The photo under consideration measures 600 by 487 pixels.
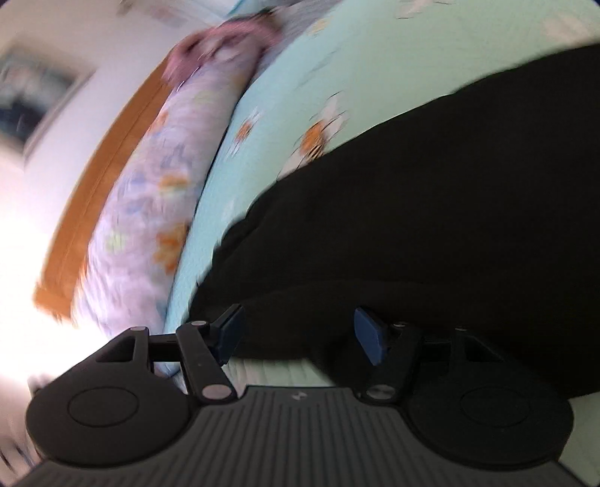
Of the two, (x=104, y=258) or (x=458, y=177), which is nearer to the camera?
(x=458, y=177)

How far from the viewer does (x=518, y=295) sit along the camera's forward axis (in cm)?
8.4

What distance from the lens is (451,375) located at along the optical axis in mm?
55

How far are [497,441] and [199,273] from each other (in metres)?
0.515

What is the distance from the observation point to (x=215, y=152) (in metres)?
0.808

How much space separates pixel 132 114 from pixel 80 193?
1.610 feet

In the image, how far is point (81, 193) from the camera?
0.925 m

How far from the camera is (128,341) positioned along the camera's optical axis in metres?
0.072

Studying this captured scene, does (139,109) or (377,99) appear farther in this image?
(139,109)

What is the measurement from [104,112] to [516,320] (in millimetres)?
1749

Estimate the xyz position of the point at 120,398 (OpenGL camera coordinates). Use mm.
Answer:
(-40, -34, -45)

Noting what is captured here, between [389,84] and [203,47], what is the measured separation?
1.034m

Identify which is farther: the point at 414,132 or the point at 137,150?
the point at 137,150

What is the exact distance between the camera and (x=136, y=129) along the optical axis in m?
1.127

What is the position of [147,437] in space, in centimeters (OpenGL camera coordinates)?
(-2.8, -3.6, -3.6)

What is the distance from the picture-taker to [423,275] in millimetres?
121

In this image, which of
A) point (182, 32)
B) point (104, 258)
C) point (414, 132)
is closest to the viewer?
point (414, 132)

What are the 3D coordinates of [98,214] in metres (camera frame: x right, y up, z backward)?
(-0.869, 0.128, -0.963)

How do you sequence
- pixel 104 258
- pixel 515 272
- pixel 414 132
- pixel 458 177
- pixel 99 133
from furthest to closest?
pixel 99 133, pixel 104 258, pixel 414 132, pixel 458 177, pixel 515 272

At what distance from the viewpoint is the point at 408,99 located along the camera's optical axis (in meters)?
0.210

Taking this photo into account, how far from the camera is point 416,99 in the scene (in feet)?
0.659

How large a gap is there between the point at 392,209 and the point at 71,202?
1.288 m

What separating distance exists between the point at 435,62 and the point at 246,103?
2.322ft
